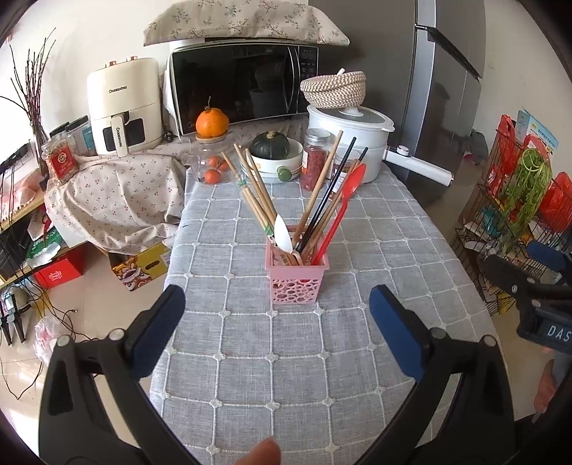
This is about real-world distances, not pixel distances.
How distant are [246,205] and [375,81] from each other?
609mm

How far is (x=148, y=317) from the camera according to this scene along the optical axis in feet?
0.240

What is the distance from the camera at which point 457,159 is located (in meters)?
0.890

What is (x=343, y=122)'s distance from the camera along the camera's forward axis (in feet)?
1.426

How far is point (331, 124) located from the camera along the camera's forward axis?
457mm

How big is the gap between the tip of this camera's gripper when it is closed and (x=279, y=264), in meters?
0.157

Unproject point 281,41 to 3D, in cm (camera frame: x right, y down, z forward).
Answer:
(1.5, -52.8, 46.9)

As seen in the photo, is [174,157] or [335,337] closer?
[335,337]

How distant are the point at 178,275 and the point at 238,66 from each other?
1.756ft

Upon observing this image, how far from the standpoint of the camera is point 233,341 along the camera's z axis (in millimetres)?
273

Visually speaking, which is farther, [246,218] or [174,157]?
[174,157]

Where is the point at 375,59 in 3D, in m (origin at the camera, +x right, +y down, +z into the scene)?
(0.334, -0.557, 0.530)

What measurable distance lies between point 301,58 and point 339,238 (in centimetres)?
54.4

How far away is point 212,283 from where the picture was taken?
13.60 inches

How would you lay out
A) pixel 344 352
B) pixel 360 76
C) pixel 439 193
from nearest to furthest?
1. pixel 344 352
2. pixel 360 76
3. pixel 439 193

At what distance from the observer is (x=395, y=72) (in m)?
0.494

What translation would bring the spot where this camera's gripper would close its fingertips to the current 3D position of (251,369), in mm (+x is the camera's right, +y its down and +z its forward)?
(-32, 156, 113)

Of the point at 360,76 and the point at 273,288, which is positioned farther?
the point at 360,76

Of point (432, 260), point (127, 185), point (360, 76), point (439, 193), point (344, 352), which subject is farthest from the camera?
point (439, 193)

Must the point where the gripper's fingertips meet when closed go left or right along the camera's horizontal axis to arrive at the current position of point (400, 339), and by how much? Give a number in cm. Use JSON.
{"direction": "right", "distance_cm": 5.1}

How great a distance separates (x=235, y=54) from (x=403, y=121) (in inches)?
21.36

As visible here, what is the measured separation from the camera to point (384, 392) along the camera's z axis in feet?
0.668

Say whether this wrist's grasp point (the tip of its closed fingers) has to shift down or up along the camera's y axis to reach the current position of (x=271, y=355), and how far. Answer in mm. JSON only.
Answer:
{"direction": "down", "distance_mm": 140}

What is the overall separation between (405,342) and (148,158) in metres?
0.657

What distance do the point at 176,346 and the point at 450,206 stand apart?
4.753 ft

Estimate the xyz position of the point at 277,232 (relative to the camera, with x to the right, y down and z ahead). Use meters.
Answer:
(0.001, 0.008, 0.244)

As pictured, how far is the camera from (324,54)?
0.696 m
